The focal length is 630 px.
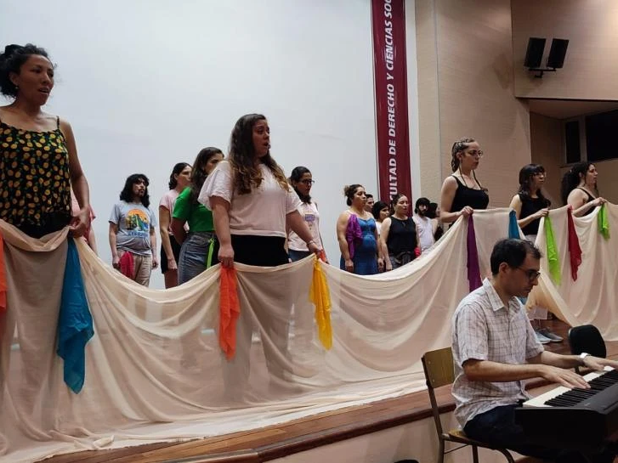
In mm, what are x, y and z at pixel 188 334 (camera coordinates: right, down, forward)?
(-524, 446, 2735)

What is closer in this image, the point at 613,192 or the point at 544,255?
the point at 544,255

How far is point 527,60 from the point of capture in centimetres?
913

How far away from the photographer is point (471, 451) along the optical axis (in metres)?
3.00

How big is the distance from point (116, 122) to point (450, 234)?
3.42 metres

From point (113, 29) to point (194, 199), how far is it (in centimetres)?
331

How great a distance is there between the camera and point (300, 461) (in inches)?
93.8

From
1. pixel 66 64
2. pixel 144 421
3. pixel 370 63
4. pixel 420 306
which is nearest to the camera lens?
pixel 144 421

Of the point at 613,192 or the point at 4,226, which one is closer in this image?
the point at 4,226

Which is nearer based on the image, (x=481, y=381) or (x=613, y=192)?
(x=481, y=381)

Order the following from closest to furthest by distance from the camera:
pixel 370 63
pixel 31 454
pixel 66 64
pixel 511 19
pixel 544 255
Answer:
pixel 31 454
pixel 544 255
pixel 66 64
pixel 370 63
pixel 511 19

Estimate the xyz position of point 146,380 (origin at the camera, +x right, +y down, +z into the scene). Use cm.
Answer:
(-67, 62, 261)

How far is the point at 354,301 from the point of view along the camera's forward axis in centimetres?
338

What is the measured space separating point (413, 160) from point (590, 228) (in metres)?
3.39

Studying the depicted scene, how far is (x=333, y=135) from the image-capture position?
24.3ft

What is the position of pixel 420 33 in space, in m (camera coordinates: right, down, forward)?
(1.46, -2.61, 8.39)

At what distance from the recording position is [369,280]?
3459 millimetres

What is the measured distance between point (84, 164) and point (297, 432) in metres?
3.92

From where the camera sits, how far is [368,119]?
25.5ft

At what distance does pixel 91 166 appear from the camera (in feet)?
18.5

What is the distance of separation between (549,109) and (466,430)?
29.9 feet

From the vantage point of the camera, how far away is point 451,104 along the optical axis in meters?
8.34

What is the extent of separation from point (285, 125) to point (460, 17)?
3287mm
